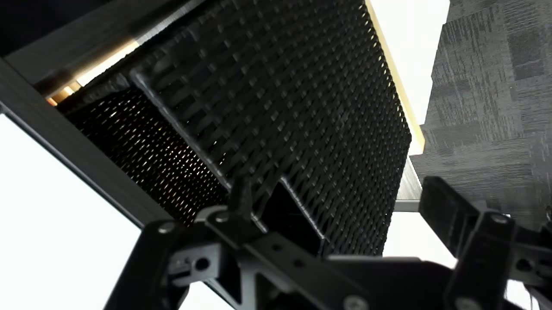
Report the depth value at the spot at pixel (283,141). Reply in plain English.

The spot at pixel (283,141) is at a depth of 241 mm.

How far away from the viewer does the black box at (302,112) sit? Reply in plain English.

The black box at (302,112) lies at roughly 265 mm from the camera.

How far back from the lens is the spot at pixel (275,34)? Reply in plain English.

The estimated depth of the spot at pixel (275,34) from the camera is 246 mm.

Given the spot at pixel (458,41) and the spot at pixel (488,246), return the one farther from the camera. Reply in plain English.

Measured from the camera, the farther of the spot at pixel (458,41) and the spot at pixel (488,246) is the spot at pixel (458,41).

Depth comparison between the spot at pixel (482,281) and the spot at pixel (375,31): which is farther? Reply in plain English.

Looking at the spot at pixel (482,281) and the spot at pixel (375,31), the one further back is the spot at pixel (375,31).

Tell me the distance from the viewpoint to the spot at pixel (258,129). Reply in plain English.

Looking through the camera, the spot at pixel (258,129) is about 218 mm away.

Could you tell me how far apart the black box at (302,112) and the spot at pixel (275,34) really are? Reply in plain English.

Going straight from the black box at (302,112) to the spot at pixel (275,34) covers 65 mm.

Determine the distance from the spot at pixel (283,141) to the spot at pixel (482,281). Reply in plain English.

As the crow flies, the spot at pixel (283,141) to the spot at pixel (482,281) is 175 mm.

